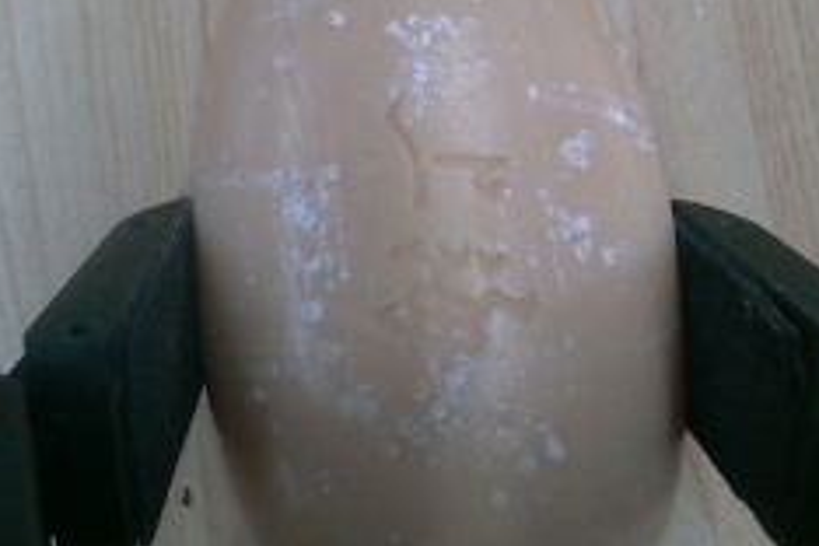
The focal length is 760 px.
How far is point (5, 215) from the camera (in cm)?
11.3
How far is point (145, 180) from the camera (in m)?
0.114
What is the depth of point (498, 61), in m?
0.074
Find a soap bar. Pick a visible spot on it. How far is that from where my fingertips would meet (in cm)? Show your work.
Where the fingertips would meet: at (429, 260), depth ≈ 11.2 cm
Soap bar: at (435, 236), depth ≈ 6.9 cm
Ahead = object depth − fingertip depth = 6.9 − 11.2 = -4.3 cm
Right of the fingertips ≈ -0.3 cm
Down from the fingertips ≈ -0.5 cm
Distance = √(ahead² + right² + down²) = √((-4.3)² + (-0.3)² + (-0.5)²) = 4.3 cm
